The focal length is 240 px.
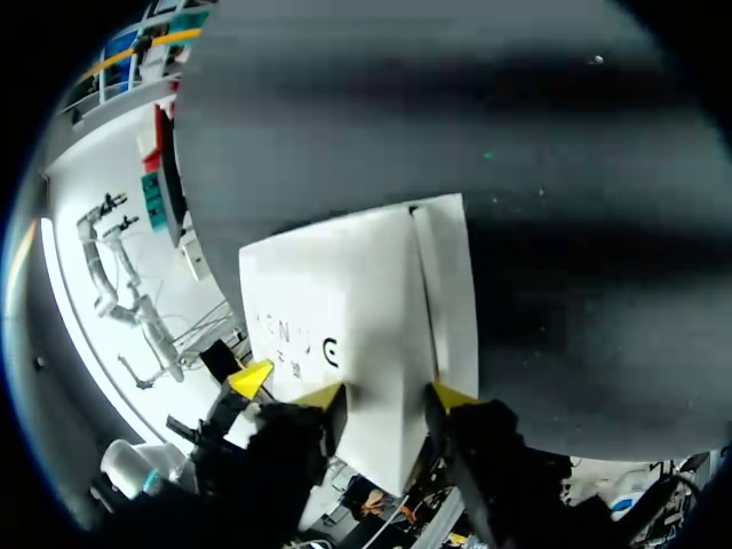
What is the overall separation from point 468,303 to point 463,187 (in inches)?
2.25

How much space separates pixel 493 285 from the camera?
115 millimetres

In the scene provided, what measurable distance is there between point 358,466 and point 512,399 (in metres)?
0.115

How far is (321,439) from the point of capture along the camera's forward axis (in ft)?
0.223

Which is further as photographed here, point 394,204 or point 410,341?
point 394,204

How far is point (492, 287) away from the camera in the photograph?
0.381ft

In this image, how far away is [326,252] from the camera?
11.6 cm

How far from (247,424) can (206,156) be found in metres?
3.762

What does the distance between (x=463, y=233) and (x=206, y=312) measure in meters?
3.222

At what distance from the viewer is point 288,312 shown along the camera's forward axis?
147 millimetres

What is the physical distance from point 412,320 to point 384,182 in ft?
0.258

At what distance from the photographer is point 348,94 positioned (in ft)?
0.336

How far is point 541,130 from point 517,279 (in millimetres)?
72

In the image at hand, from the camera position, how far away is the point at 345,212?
0.151 meters

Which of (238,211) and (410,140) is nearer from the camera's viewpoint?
(410,140)

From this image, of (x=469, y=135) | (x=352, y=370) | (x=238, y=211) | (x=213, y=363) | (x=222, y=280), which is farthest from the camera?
(x=213, y=363)

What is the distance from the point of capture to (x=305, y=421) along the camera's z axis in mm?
70

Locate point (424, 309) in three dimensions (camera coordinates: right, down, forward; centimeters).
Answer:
(1.7, 0.6, 9.7)

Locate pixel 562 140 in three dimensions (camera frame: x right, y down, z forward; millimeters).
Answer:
(72, -62, 60)

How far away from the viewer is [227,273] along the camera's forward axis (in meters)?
0.430

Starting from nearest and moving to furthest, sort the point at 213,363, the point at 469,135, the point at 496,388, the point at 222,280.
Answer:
1. the point at 469,135
2. the point at 496,388
3. the point at 222,280
4. the point at 213,363

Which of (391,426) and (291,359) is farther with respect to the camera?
(291,359)

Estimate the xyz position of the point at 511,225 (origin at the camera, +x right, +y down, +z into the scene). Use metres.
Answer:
(0.059, -0.031, 0.095)
